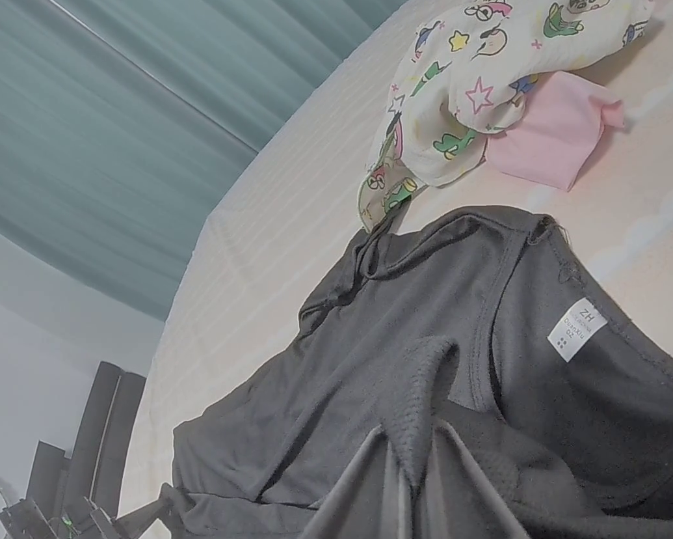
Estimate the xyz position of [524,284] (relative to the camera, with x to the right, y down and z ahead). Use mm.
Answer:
(115, 11, 187)

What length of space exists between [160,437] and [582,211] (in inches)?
31.52

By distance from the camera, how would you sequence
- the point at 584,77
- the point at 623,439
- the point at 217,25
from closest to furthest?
the point at 623,439 → the point at 584,77 → the point at 217,25

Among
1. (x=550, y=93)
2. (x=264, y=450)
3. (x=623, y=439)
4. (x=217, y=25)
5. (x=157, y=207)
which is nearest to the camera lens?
(x=623, y=439)

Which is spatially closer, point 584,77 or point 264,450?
point 584,77

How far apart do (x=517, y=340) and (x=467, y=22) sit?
0.287 m

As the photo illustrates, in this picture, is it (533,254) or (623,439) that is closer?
(623,439)

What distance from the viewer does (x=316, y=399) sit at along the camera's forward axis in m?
0.280

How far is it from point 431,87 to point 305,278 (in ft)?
0.894

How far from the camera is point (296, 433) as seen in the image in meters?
0.282

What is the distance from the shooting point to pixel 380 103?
1.779ft

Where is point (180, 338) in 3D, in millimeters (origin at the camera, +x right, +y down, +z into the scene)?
(-404, 176, 846)

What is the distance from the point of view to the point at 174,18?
118.8 centimetres

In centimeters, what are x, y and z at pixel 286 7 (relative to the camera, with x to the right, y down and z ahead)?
(-25.2, -107.2, 118.6)

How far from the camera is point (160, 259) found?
216.2 centimetres

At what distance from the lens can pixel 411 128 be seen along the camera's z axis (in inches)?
10.05

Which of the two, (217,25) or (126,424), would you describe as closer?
(217,25)

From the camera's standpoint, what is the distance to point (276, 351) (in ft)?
1.328

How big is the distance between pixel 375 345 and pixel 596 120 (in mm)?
226

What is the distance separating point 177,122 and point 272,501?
1.720m

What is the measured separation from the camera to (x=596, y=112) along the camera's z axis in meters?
0.160

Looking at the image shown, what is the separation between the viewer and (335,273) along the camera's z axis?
333mm

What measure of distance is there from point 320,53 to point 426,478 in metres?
1.603
